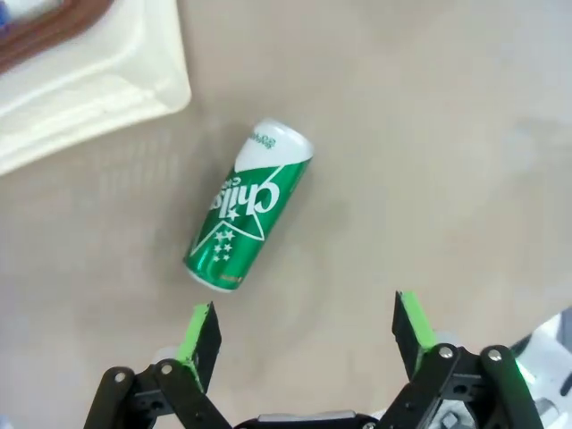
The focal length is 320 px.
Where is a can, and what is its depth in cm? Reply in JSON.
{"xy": [273, 160], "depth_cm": 22.8}
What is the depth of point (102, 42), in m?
0.228
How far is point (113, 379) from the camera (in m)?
0.087
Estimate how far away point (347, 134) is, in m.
0.286
